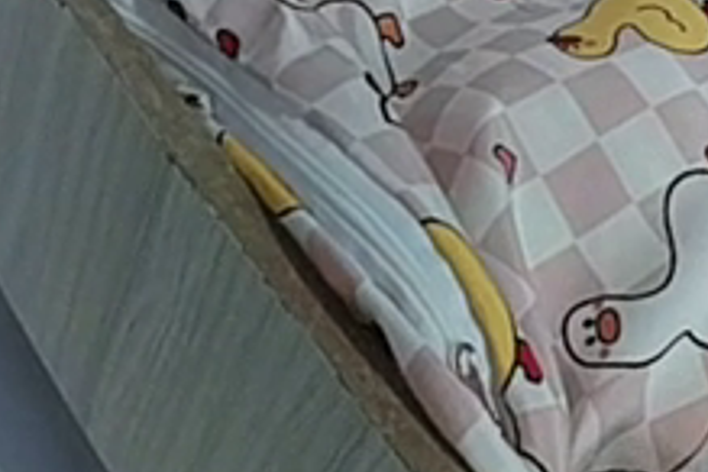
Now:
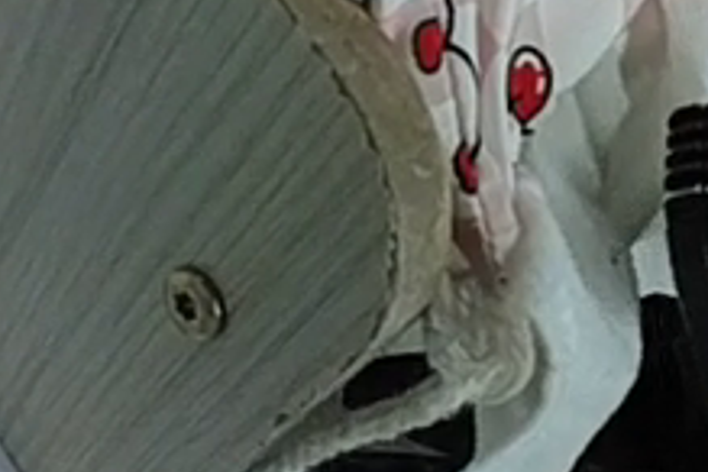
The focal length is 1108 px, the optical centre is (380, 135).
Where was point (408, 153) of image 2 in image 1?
out of view
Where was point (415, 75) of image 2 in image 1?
out of view
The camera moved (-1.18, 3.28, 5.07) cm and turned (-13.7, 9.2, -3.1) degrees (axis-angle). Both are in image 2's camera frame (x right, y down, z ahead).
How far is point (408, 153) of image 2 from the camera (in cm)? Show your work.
Match in image 1: out of view, so can't triangulate
Estimated depth ≈ 14.1 cm
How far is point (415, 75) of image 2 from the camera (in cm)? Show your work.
Match in image 1: out of view, so can't triangulate
Estimated depth ≈ 14.4 cm
